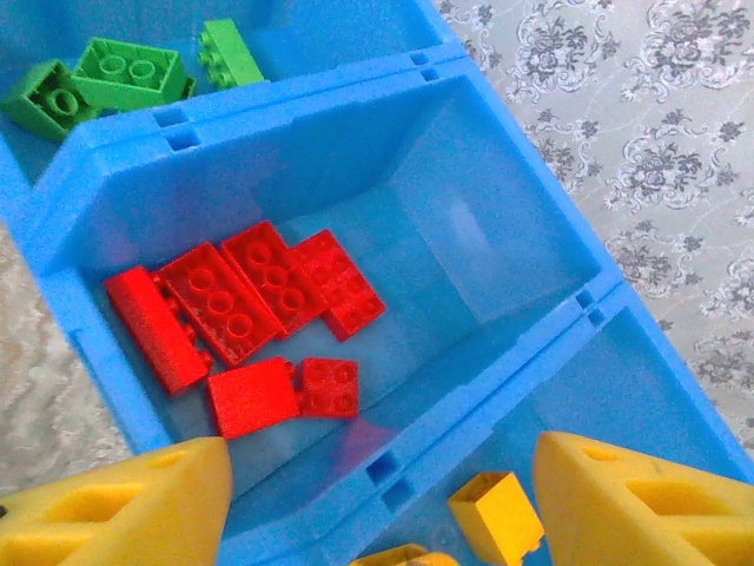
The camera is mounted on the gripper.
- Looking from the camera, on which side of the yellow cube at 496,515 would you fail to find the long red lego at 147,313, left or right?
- right
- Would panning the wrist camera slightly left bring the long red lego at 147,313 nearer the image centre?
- yes
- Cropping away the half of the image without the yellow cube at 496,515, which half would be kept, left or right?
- right
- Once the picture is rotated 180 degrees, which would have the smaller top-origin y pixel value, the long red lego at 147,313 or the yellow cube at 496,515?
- the yellow cube
